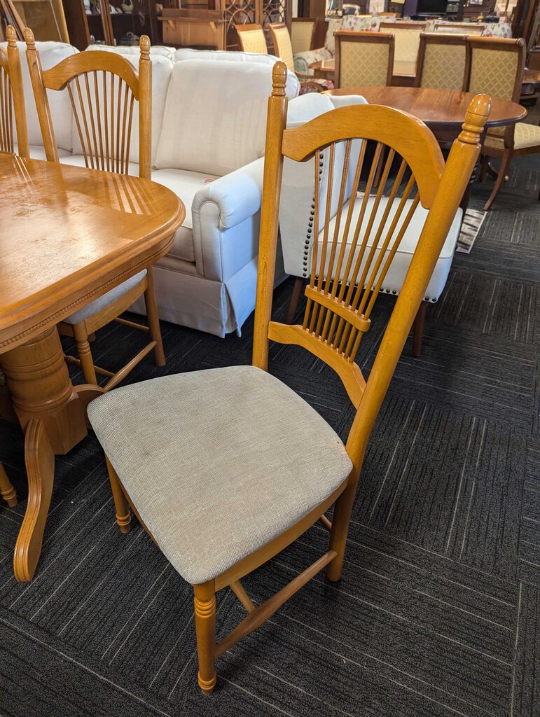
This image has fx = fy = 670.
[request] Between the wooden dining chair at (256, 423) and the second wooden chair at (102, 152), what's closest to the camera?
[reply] the wooden dining chair
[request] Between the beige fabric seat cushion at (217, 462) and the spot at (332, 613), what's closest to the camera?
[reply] the beige fabric seat cushion at (217, 462)
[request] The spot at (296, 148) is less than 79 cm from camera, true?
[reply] no
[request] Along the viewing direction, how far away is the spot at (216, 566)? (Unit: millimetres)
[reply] 1049 mm
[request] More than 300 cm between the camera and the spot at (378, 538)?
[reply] no
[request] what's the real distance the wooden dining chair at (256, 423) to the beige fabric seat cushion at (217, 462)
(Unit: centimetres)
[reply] 11.6 cm
